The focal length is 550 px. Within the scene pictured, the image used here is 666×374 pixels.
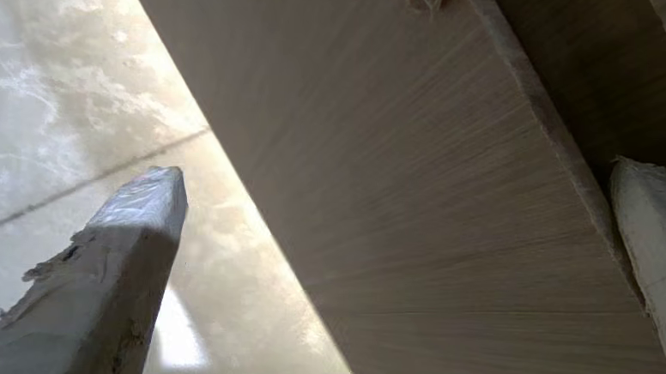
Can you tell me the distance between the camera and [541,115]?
0.13m

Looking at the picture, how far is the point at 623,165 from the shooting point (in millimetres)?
118

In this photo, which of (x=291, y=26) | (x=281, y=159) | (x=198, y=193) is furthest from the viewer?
(x=198, y=193)

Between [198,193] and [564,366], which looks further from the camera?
[198,193]

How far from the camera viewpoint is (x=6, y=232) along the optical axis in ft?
1.61

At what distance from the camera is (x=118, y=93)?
547 millimetres

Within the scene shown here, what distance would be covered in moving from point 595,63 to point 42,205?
50.1cm

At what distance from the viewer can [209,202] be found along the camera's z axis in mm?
547

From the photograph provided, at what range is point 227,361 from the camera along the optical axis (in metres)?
0.52

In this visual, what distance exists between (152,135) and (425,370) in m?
0.40

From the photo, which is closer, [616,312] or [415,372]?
[616,312]

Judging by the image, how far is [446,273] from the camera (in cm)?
18.7

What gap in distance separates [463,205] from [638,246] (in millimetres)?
64

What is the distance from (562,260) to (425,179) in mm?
53

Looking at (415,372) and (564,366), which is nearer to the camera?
(564,366)

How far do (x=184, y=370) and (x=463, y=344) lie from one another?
1.224ft

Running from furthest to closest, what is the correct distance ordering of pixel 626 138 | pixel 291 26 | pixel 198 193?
pixel 198 193, pixel 291 26, pixel 626 138

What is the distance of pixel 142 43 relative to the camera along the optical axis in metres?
0.56

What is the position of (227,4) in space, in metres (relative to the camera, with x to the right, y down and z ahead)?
(-0.046, -0.079, 0.247)

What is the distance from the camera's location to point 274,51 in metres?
0.23

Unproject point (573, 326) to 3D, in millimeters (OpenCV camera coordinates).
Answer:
(63, 36, 140)

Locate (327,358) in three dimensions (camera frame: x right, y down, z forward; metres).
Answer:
(-0.005, 0.171, 0.546)

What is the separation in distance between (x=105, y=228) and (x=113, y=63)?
498 mm
